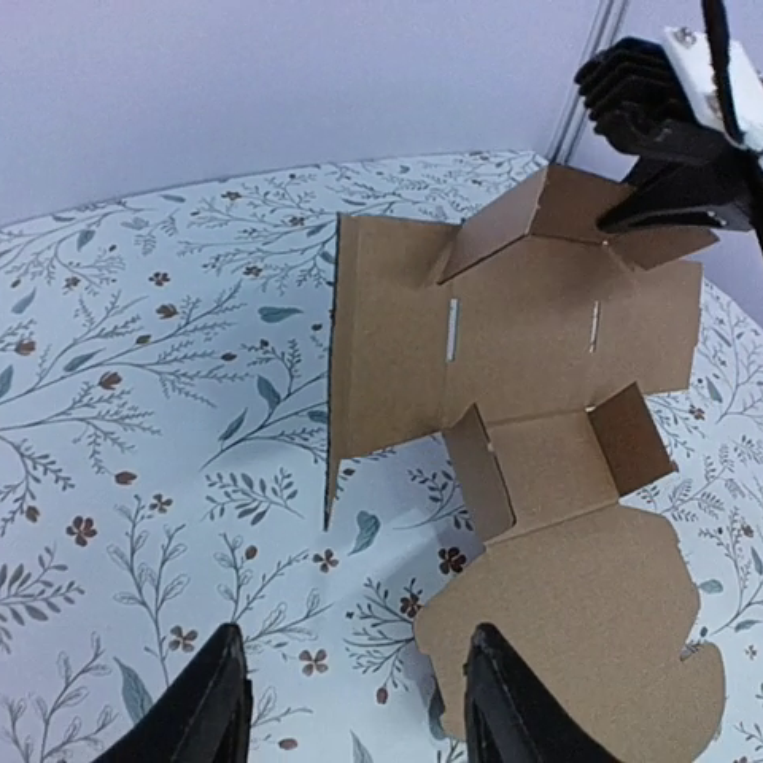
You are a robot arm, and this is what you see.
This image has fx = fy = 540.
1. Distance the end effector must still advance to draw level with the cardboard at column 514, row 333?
7.5in.
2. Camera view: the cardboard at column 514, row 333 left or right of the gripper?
Right.
